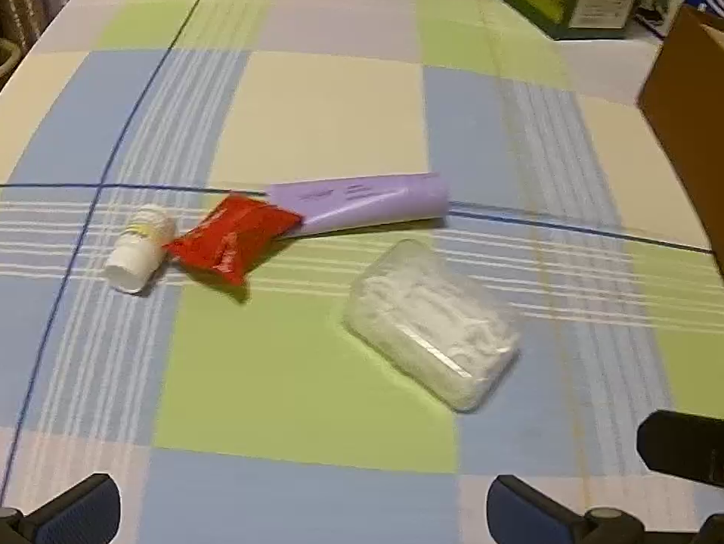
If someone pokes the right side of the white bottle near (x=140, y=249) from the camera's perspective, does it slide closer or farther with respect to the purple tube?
farther
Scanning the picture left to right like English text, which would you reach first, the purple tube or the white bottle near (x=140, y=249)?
the white bottle
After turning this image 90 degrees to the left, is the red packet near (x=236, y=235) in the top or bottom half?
bottom
